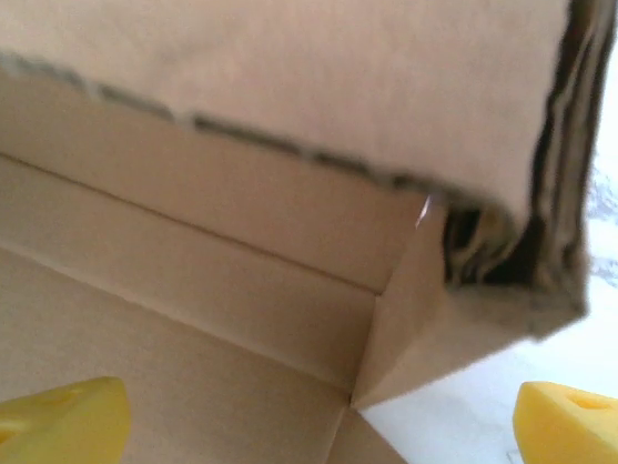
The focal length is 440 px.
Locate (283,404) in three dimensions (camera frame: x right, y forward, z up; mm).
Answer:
(-10, 174, -69)

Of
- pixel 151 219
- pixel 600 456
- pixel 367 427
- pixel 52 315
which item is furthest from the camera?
pixel 151 219

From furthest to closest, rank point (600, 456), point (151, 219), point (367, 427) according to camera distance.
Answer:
point (151, 219), point (367, 427), point (600, 456)

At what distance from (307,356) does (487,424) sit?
77 mm

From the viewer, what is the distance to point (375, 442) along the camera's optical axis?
0.167 meters

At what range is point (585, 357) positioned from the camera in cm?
18.5

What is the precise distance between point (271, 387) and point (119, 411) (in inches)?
3.63

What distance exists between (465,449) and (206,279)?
0.422 ft

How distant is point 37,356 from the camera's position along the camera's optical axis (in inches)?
7.15

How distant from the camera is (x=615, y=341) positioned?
0.188 m

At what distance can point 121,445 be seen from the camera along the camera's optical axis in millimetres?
94

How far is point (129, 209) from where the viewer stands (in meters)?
0.218

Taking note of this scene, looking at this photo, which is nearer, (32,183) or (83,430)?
(83,430)

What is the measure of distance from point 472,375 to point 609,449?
0.402ft

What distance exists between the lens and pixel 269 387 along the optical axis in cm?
17.7

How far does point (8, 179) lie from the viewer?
0.226m

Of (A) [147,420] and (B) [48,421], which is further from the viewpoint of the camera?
(A) [147,420]

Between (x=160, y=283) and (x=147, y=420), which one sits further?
(x=160, y=283)

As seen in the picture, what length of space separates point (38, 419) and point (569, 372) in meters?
0.192

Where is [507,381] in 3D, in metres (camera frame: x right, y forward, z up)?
(0.083, 0.179, -0.062)

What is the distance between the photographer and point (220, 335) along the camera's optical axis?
0.187 m

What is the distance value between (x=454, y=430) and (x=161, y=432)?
11.4cm

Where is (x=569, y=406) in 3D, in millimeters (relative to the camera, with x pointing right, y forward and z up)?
(46, 75, -31)
